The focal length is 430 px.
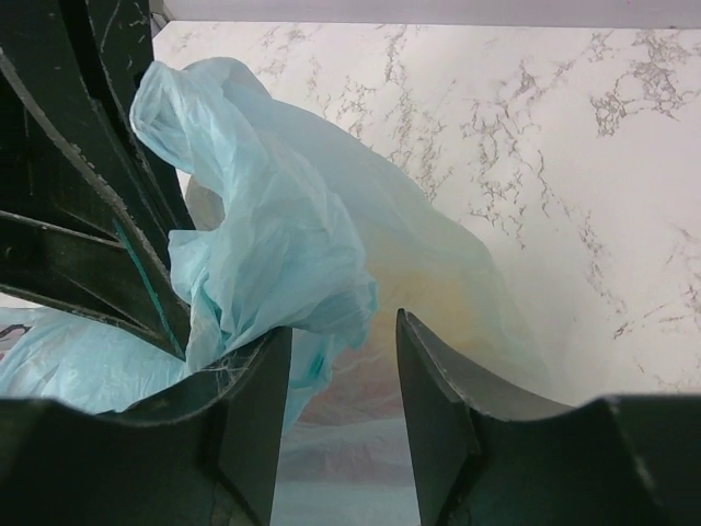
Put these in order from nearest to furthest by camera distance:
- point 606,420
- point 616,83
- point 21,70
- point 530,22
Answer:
point 606,420 → point 21,70 → point 616,83 → point 530,22

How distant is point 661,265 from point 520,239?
3.52 inches

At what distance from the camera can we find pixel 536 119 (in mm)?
377

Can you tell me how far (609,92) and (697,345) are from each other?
0.229 metres

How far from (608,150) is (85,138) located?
1.186 feet

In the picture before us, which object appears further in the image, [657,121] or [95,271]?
[657,121]

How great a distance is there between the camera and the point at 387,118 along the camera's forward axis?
1.443 feet

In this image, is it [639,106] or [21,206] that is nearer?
[21,206]

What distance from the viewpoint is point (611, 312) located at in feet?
0.901

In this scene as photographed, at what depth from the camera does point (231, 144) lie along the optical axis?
0.107 metres

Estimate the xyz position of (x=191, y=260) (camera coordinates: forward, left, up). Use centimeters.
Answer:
(10.7, 3.9, 0.1)

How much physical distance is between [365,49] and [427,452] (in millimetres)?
522

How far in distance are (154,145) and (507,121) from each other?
348 mm

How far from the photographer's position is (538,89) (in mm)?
394

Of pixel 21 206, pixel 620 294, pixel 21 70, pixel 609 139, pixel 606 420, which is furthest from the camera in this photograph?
pixel 609 139

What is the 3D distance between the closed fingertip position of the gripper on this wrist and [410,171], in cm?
27.2

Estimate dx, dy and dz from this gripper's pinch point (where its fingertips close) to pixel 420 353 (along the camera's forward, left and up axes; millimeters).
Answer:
(-44, -19, -1)

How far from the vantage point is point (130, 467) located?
45mm

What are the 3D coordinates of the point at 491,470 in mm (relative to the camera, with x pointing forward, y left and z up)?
(54, -18, -26)

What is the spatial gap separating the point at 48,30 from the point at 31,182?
4.4 cm

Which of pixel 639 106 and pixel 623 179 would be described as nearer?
pixel 623 179

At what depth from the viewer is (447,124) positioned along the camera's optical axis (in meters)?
0.408

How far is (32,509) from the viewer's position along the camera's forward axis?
32mm

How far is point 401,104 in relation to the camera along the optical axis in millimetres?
444

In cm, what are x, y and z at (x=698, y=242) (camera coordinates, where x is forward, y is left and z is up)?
(27.9, -23.0, 1.4)

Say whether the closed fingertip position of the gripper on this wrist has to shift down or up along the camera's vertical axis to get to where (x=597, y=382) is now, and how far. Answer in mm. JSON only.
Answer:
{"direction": "down", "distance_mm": 51}

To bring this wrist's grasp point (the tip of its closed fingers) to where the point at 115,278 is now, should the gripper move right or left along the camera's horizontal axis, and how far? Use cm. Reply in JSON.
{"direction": "left", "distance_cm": 6.2}
